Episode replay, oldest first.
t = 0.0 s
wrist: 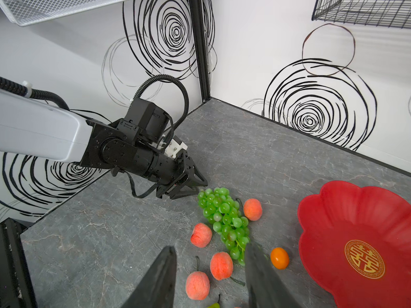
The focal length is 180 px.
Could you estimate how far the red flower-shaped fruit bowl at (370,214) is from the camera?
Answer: 13.8 inches
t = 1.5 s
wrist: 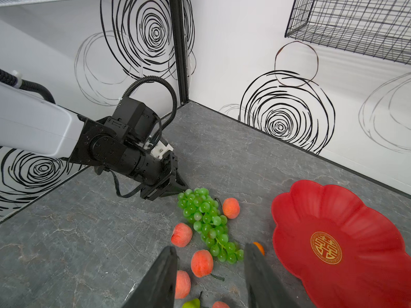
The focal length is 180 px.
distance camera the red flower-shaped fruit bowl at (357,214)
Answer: 15.0 inches
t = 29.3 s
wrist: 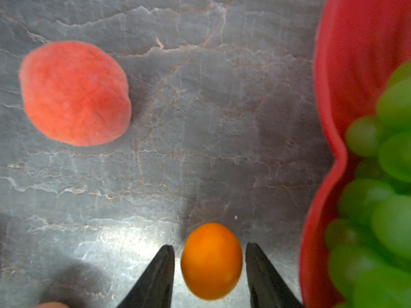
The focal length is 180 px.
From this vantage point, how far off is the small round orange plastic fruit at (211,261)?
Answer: 3.2 inches
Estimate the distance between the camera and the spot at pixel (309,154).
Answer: 4.1 inches
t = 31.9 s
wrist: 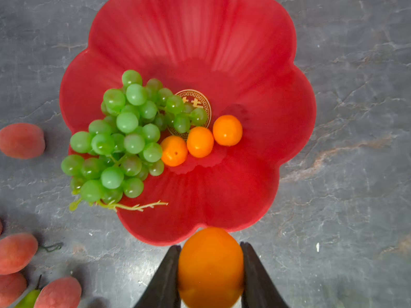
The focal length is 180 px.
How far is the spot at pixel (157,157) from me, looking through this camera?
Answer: 6.7 inches
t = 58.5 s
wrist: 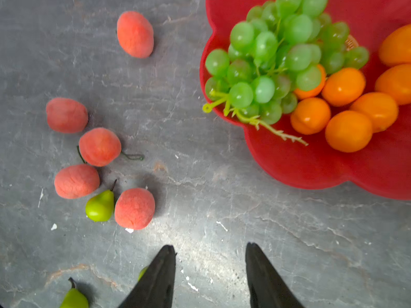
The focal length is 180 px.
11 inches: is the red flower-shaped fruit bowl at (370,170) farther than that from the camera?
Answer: Nope
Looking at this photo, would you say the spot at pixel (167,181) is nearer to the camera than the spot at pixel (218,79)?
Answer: Nope
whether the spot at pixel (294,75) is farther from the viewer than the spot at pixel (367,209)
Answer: Nope
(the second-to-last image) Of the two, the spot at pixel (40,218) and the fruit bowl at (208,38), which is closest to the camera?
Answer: The fruit bowl at (208,38)
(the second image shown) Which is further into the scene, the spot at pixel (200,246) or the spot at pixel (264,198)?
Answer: The spot at pixel (264,198)
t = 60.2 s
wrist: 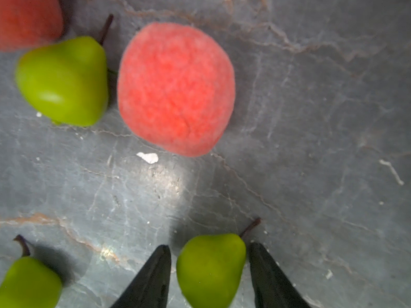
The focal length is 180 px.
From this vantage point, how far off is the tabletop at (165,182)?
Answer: 3.7 inches
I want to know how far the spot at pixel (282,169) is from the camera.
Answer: 3.3 inches
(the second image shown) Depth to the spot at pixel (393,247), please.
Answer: 12.8 inches
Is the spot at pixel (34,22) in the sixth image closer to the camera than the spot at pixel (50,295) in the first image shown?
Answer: Yep
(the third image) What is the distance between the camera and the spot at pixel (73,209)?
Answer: 4.3 inches
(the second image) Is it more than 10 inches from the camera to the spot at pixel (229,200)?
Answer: Yep
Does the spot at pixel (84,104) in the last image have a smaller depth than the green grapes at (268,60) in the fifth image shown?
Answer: Yep
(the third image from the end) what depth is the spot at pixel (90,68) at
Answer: 7.9 inches
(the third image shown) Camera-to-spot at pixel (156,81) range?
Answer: 4.1 inches
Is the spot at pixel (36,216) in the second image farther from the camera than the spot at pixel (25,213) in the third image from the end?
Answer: Yep
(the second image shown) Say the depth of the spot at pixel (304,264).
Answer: 13.4 inches
